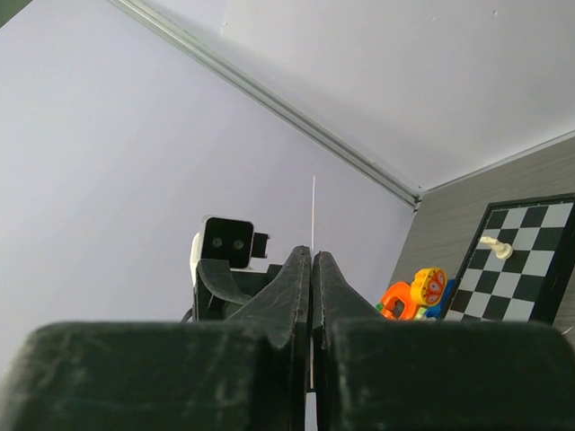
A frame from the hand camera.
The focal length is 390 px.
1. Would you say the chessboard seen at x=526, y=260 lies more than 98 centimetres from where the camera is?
No.
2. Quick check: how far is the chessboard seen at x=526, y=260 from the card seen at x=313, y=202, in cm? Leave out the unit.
50.7
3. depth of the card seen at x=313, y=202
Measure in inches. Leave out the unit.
36.2
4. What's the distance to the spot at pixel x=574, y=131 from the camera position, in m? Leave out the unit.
0.585
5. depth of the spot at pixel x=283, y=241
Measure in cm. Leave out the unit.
87.8
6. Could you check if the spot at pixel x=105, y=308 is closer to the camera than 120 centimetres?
Yes.
